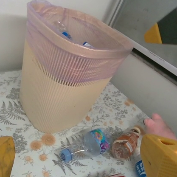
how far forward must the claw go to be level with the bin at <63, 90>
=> 27.3 cm
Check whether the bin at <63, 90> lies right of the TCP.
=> no
